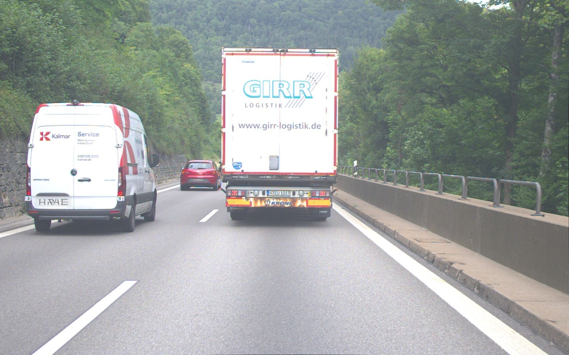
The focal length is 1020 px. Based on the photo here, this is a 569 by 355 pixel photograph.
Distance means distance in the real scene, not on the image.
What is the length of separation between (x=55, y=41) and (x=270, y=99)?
42.2ft

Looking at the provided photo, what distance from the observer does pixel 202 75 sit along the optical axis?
69.9 feet

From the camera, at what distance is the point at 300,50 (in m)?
21.5

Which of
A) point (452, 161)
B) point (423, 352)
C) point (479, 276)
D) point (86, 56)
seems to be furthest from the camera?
point (452, 161)

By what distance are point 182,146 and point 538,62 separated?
34847mm

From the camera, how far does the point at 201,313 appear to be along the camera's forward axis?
32.5 ft

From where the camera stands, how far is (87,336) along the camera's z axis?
8.60 meters

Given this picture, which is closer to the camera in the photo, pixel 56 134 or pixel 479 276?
pixel 479 276

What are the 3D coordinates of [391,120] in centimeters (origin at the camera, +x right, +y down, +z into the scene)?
(817, -399, 7657)

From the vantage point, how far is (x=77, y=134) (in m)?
18.6

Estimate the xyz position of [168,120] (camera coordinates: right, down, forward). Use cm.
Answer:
(-695, -323, 6176)

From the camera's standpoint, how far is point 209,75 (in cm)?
2150

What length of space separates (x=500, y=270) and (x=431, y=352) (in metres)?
5.31

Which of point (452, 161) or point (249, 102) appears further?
point (452, 161)

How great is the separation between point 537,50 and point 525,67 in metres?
1.80

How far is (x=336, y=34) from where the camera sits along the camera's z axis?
21478mm

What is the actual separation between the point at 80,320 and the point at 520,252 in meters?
5.99

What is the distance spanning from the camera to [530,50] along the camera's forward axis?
38725mm

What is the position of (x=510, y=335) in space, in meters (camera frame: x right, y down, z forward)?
(1.97, 1.39, 8.78)

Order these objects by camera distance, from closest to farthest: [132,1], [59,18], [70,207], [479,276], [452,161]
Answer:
[479,276], [70,207], [59,18], [452,161], [132,1]

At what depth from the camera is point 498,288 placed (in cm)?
1097

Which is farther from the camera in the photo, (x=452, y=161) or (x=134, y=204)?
(x=452, y=161)

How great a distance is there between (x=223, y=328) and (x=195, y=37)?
1302 centimetres
